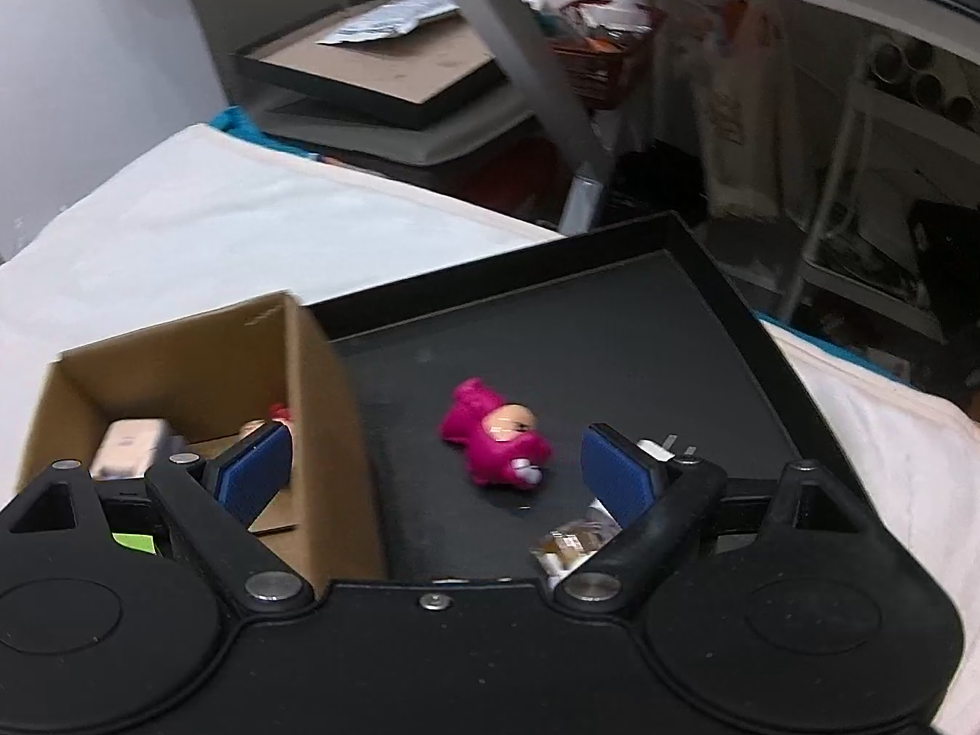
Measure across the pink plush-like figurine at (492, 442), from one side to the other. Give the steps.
Physical size ≈ 4.3 cm
Opposite edges: (471, 477), (516, 404)
Size in pixels = √((516 - 471)² + (477 - 404)²) = 86 px
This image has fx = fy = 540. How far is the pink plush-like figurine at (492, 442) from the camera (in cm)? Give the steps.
Distance from the camera = focal length · physical size / size in pixels = 540 · 4.3 / 86 = 27.0 cm
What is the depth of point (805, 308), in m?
0.722
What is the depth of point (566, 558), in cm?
22.0
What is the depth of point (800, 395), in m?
0.240
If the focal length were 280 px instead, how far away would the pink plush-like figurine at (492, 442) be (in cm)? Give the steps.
Distance from the camera = focal length · physical size / size in pixels = 280 · 4.3 / 86 = 14.0 cm
